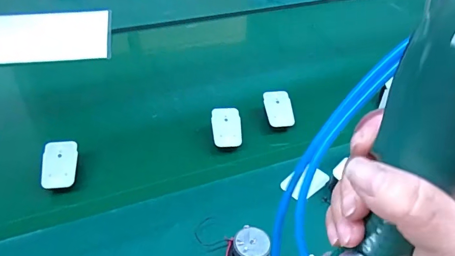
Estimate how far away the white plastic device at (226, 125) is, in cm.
61.6
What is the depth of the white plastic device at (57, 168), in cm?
53.9
